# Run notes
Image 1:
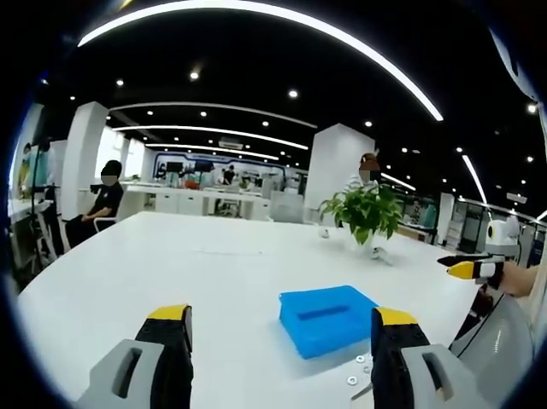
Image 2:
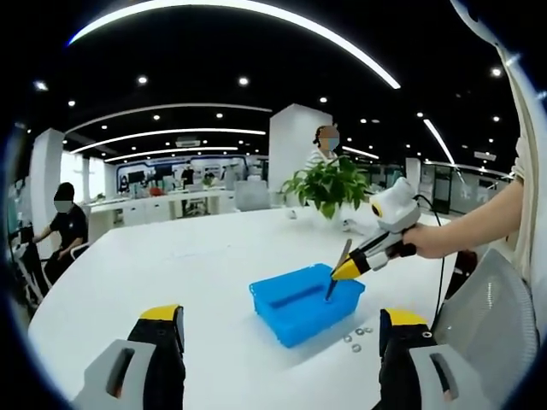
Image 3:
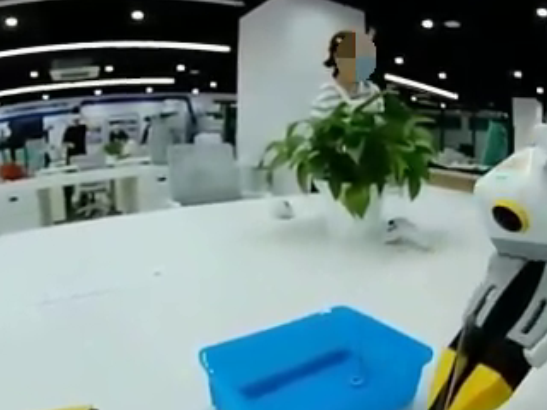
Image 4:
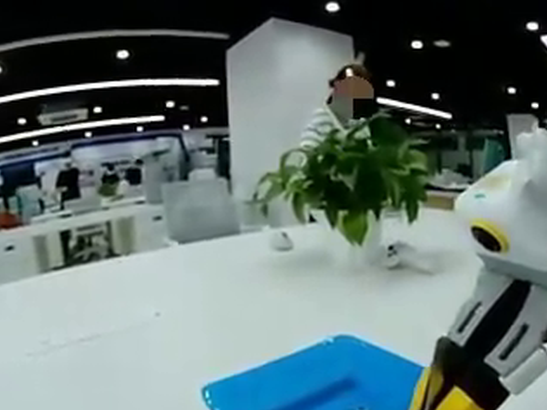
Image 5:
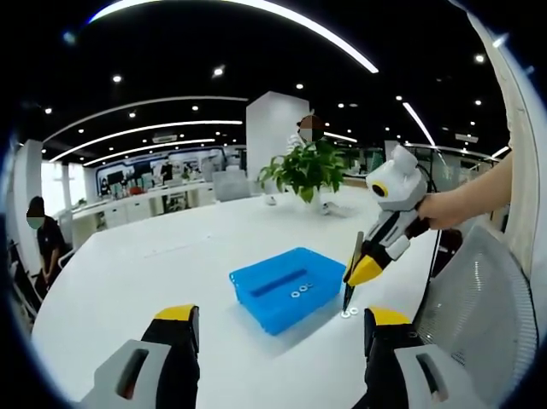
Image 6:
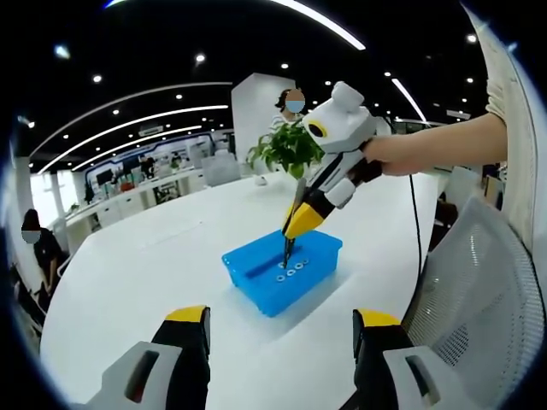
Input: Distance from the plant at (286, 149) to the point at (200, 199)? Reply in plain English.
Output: As the crow flies, the point at (200, 199) to the plant at (286, 149) is 0.50 metres.
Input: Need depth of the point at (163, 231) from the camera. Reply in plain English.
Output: The estimated depth of the point at (163, 231) from the camera is 0.52 metres.
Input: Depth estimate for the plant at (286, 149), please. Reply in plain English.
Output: The estimated depth of the plant at (286, 149) from the camera is 0.69 metres.
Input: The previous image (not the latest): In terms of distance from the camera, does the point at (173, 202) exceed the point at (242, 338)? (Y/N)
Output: Y
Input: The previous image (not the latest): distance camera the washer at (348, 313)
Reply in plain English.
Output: The washer at (348, 313) lies at roughly 0.25 metres from the camera.
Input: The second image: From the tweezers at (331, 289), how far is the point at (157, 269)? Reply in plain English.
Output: The point at (157, 269) lies at a distance from the tweezers at (331, 289) of about 0.44 metres.
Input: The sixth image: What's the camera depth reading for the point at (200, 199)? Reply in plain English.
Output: Seen from the camera, the point at (200, 199) lies at a depth of 0.85 metres.
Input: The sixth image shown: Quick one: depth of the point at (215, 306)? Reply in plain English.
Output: From where the picture was taken, the point at (215, 306) is about 0.24 metres away.
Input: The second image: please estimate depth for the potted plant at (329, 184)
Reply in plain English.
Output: Relative to the camera, the potted plant at (329, 184) sits at a depth of 0.68 metres.
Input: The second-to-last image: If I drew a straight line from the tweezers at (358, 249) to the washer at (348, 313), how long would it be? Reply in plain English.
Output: Between the tweezers at (358, 249) and the washer at (348, 313), the distance is 0.11 metres.
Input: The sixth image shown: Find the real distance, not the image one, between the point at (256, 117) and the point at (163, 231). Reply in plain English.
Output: The straight-line distance between the point at (256, 117) and the point at (163, 231) is 2.63 metres.
